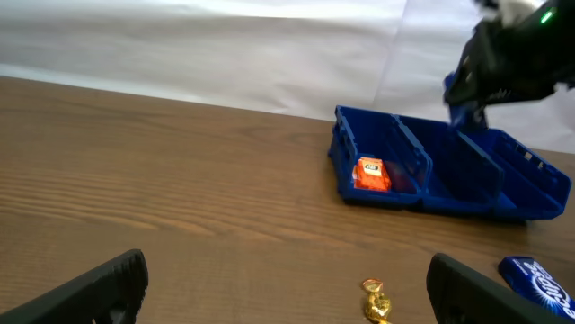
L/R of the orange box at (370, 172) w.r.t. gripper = right
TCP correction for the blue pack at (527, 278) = 25 centimeters to the right, 17 centimeters down
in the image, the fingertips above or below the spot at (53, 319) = above
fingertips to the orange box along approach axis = 30 centimeters
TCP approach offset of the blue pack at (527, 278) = 15 centimeters
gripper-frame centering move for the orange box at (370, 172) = 12 centimeters to the right, 13 centimeters down
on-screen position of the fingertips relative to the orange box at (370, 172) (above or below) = below
